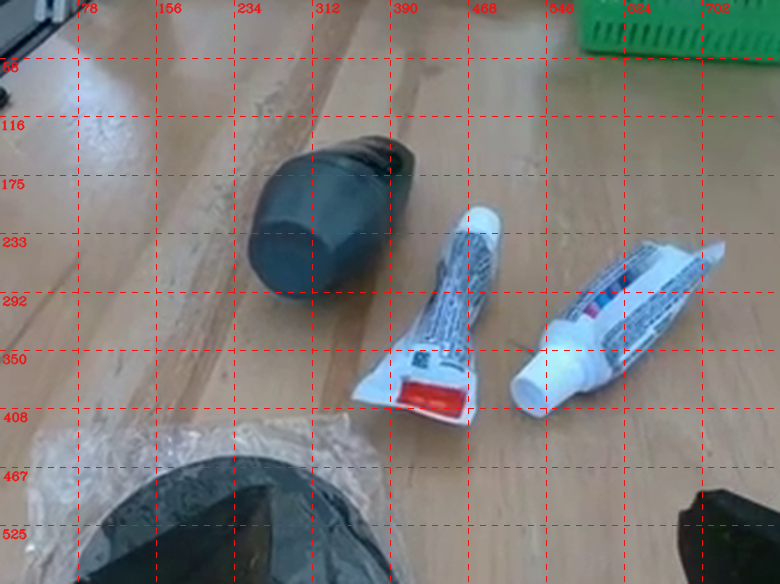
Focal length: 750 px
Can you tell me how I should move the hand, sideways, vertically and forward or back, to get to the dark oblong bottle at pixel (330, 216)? 3 cm to the left, then 2 cm up, then 15 cm forward
